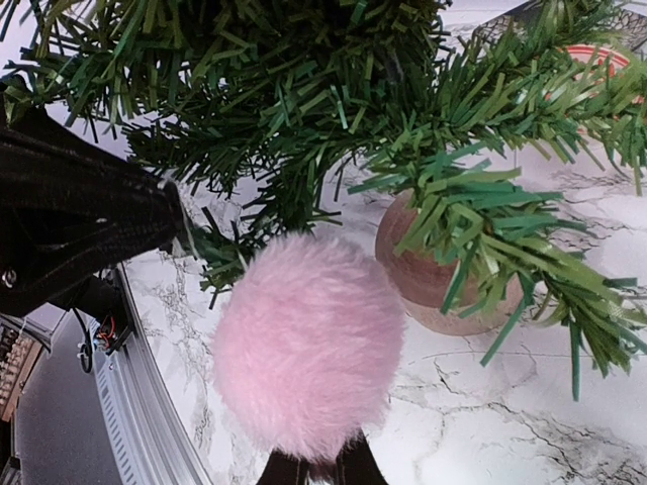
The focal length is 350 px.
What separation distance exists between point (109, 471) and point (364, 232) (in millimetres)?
414

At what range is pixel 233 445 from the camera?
25.7 centimetres

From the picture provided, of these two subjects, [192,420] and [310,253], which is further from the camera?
[192,420]

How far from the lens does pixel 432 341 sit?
0.227m

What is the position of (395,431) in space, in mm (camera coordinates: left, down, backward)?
(-54, 127, -202)

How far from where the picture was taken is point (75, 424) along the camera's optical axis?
396 mm

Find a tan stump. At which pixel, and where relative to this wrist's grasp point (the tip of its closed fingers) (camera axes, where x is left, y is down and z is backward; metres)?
(436, 288), offset (-0.071, -0.023, -0.102)

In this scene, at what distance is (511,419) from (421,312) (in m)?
0.094

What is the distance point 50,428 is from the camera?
43.3cm

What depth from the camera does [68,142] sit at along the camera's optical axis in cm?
7.5

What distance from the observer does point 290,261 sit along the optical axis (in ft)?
0.262

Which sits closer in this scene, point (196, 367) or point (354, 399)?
point (354, 399)

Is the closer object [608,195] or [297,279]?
[297,279]

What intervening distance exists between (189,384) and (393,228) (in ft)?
0.844

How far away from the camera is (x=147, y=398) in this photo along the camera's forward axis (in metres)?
0.345

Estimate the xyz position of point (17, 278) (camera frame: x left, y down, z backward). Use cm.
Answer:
(9.6, 1.3, -8.4)

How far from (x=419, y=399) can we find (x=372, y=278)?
0.171 m

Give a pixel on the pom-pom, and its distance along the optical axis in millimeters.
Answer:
(308,344), 69 millimeters

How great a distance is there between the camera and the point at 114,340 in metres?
0.432
